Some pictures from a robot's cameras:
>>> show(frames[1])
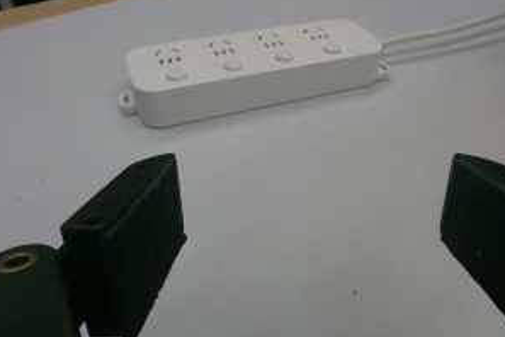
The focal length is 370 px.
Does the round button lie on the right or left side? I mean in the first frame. left
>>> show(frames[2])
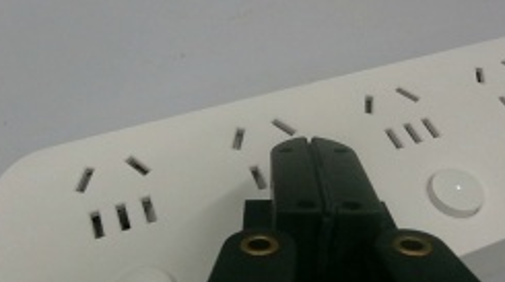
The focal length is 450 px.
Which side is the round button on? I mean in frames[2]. right
